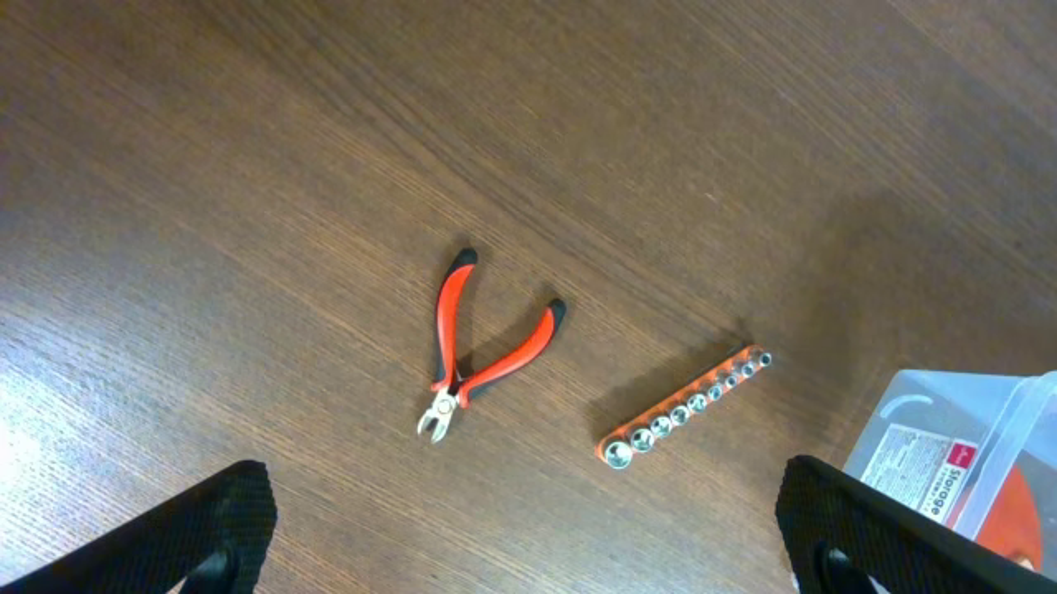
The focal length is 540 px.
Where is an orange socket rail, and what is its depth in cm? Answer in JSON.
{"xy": [630, 443], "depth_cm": 32.0}
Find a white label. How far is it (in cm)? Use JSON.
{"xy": [919, 464], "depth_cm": 29.9}
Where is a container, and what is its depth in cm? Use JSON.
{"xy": [955, 447], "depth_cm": 28.3}
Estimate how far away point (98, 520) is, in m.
0.281
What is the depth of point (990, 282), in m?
0.372
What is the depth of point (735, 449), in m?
0.340
